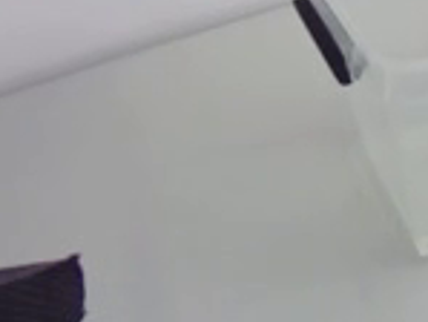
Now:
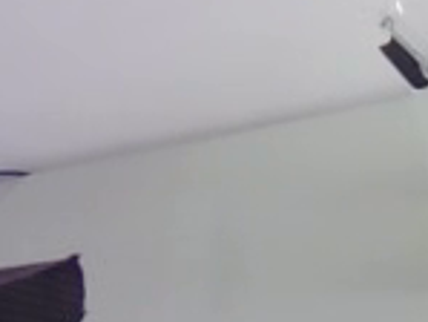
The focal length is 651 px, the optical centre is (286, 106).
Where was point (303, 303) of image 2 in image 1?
[233, 291]
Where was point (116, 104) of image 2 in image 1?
[7, 40]
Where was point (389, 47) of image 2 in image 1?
[303, 6]
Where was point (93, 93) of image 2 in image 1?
out of view
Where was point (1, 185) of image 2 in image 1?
out of view
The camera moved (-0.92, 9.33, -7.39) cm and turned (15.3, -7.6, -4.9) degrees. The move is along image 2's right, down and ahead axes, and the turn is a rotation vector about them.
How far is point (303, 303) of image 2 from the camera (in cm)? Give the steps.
Same point in image 1: (233, 291)
Lens distortion: too large to triangulate
Depth by eye ≈ 46.6 cm
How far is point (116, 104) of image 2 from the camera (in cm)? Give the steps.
Same point in image 1: (7, 40)
Lens distortion: too large to triangulate
Depth by eye ≈ 79.6 cm
